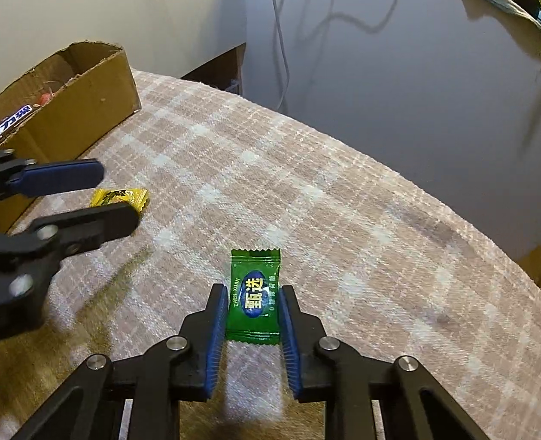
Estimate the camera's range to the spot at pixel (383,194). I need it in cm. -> Its depth is about 16 centimeters.
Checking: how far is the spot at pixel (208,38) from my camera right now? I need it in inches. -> It's 18 inches away.
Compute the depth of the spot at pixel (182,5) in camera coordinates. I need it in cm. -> Close to 36 centimeters.
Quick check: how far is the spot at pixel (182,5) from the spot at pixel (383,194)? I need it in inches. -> ~20 inches
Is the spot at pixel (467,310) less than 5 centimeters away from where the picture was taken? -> No
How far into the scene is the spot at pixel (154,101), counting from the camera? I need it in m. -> 0.21 meters from the camera.
